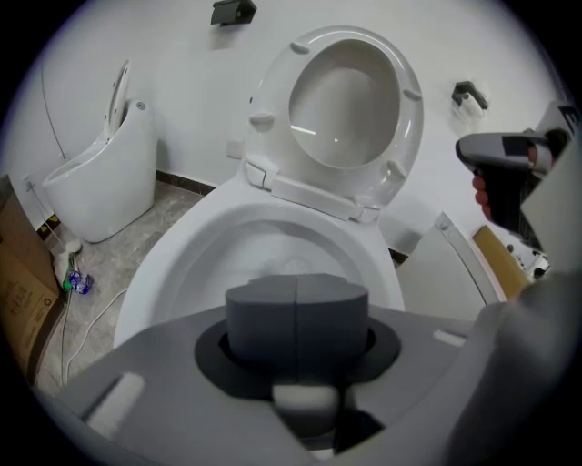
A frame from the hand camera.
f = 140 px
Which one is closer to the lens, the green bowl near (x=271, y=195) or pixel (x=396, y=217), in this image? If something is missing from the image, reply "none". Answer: none
Pixel (x=296, y=191) from pixel (x=332, y=159), distance, in mm? Number only. Answer: 119
Looking at this photo, what's the depth of the bowl near (x=182, y=265), in mm? Number only. If something is missing from the image, reply "none". Answer: 136
